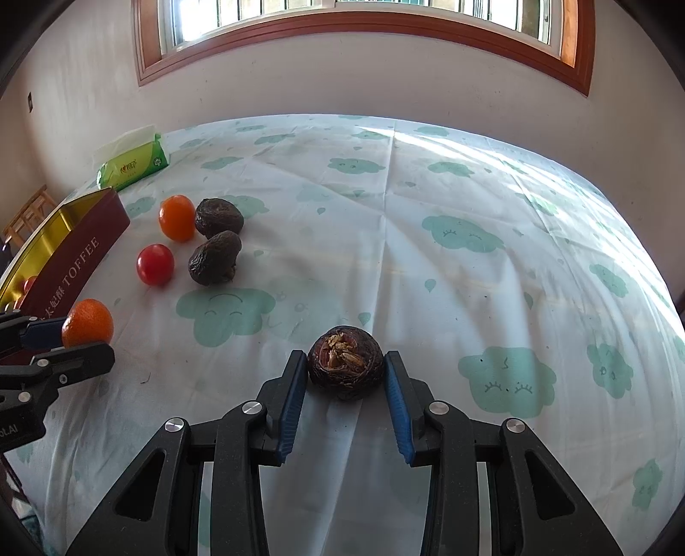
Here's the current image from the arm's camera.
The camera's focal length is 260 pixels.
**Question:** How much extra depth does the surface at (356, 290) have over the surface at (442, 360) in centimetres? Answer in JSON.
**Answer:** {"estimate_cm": 3.1}

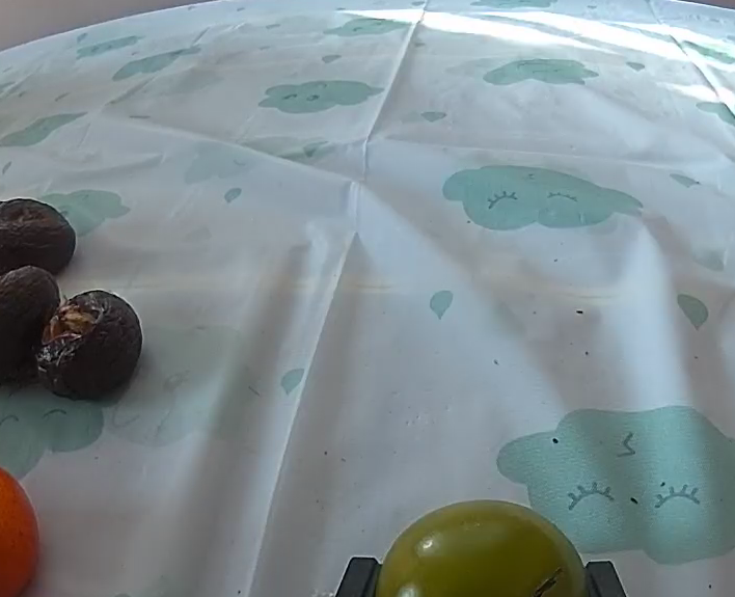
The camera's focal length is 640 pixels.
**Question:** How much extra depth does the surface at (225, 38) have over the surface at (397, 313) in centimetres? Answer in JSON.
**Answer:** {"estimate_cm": 25.9}

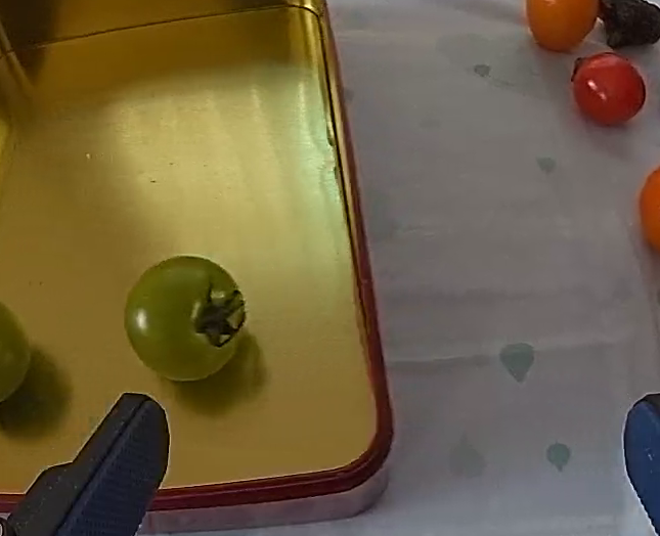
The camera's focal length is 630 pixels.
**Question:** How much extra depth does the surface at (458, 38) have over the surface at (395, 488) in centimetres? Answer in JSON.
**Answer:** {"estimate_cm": 10.2}

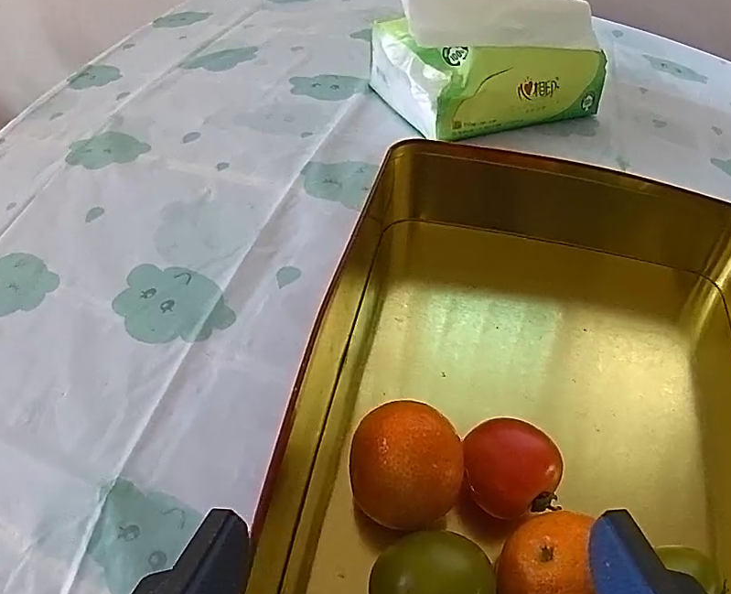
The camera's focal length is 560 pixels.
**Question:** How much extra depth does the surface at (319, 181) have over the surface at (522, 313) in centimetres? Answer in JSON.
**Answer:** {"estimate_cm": 6.8}

